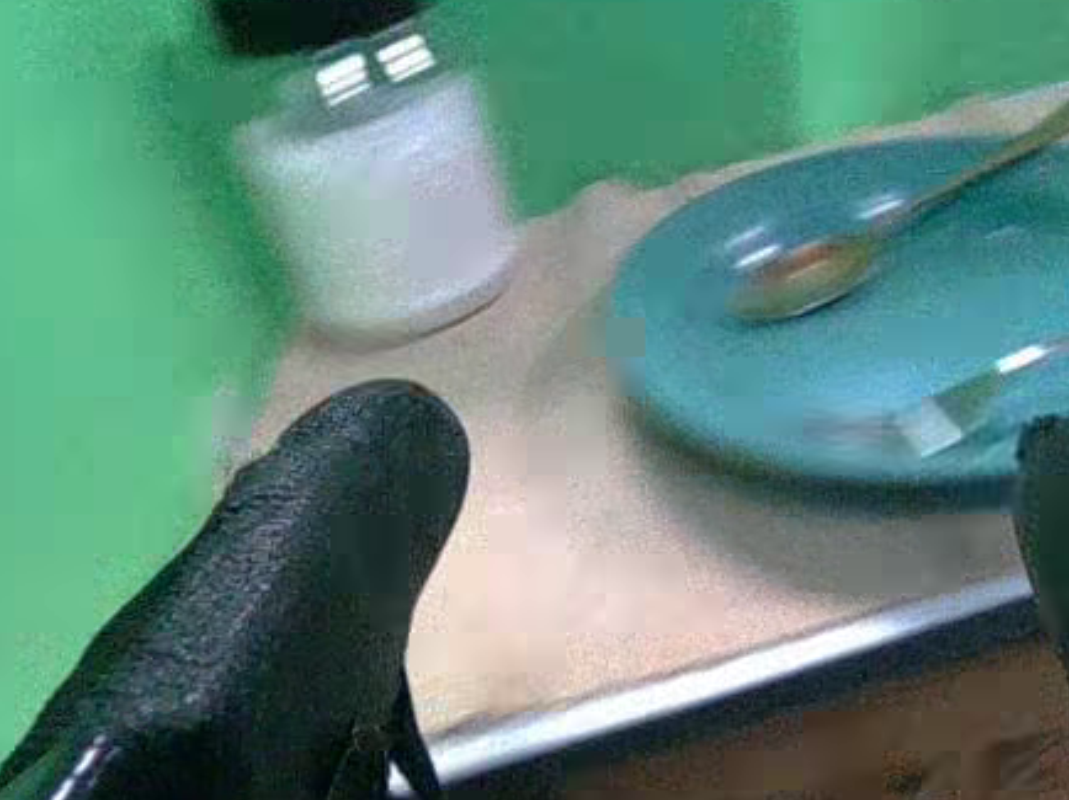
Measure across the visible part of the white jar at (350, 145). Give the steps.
Actual size ≈ 10.1 cm
Edge pixels: (249, 177), (479, 105)
Size in the image = √((479 − 249)² + (177 − 105)²) = 241 px
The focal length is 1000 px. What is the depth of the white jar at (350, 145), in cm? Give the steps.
Distance = focal length × actual size / size in the image = 1000 × 10.1 / 241 = 41.9 cm
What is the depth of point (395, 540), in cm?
8.6
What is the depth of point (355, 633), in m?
0.08
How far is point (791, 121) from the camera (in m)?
0.53
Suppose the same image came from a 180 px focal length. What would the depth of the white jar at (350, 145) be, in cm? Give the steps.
Distance = focal length × actual size / size in the image = 180 × 10.1 / 241 = 7.5 cm
